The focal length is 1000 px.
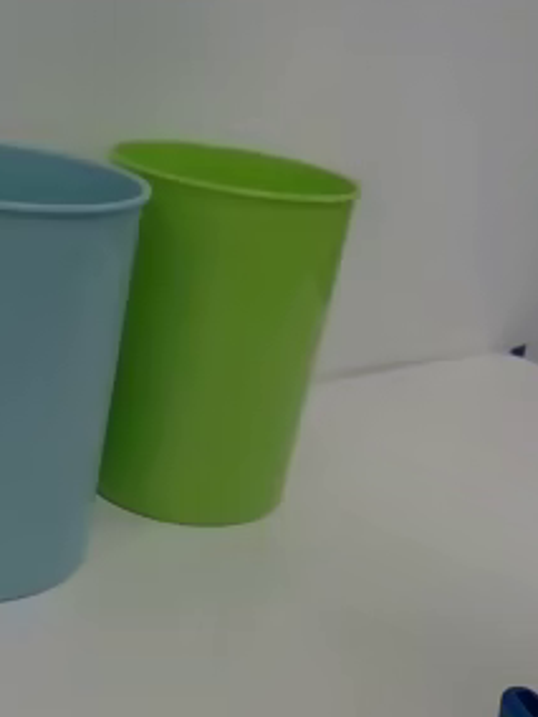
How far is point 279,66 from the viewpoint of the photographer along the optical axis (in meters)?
0.767

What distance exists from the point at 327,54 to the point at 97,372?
38.7 centimetres

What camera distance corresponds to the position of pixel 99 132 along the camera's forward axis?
676 millimetres

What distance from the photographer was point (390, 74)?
85.2 cm

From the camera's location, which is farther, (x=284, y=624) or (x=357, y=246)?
(x=357, y=246)

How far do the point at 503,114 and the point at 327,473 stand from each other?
40.9 centimetres

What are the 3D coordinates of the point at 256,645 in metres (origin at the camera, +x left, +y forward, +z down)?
(0.007, 0.538, 0.158)

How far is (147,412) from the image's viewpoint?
629 millimetres

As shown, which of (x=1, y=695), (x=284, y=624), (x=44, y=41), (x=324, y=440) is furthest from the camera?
(x=324, y=440)

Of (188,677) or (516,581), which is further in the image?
(516,581)

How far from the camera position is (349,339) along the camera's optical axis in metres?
0.951

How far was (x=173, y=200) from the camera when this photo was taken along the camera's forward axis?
1.900 feet

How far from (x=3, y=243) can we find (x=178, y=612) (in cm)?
23.4

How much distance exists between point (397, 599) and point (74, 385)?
0.811 ft

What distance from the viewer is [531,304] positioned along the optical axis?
1.146 metres

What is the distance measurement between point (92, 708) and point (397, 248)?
1.940 ft

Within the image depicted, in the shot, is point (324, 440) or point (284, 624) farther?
point (324, 440)

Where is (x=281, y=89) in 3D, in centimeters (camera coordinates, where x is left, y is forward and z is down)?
(-0.7, 77.7, -20.1)

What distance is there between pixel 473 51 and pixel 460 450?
346 millimetres

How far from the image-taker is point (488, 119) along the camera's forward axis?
0.965 m

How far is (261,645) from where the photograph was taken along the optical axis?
21.21 inches

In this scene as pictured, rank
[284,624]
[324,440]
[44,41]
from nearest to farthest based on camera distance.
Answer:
[284,624] → [44,41] → [324,440]

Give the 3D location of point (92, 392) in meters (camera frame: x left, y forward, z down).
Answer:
(0.094, 0.523, 0.018)
